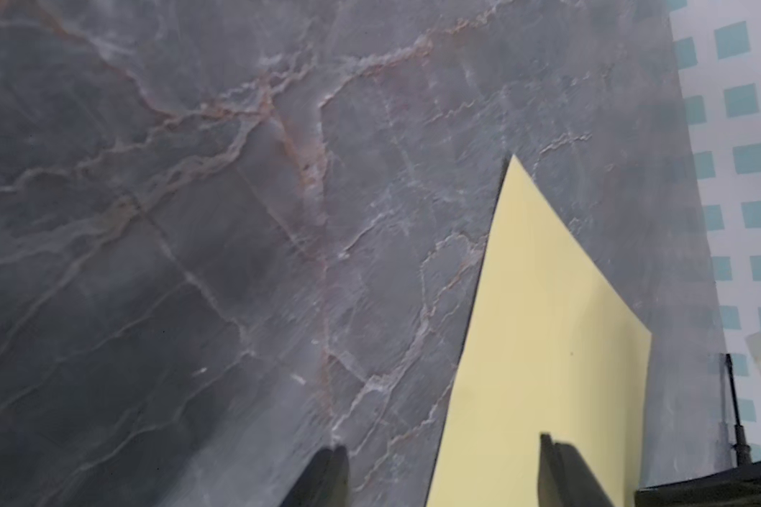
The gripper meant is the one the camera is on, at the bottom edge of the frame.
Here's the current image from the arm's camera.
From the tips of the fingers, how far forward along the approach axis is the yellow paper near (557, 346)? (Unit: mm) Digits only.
108

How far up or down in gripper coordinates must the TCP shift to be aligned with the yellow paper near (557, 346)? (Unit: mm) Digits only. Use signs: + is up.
-66

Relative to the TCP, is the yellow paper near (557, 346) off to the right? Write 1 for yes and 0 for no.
1

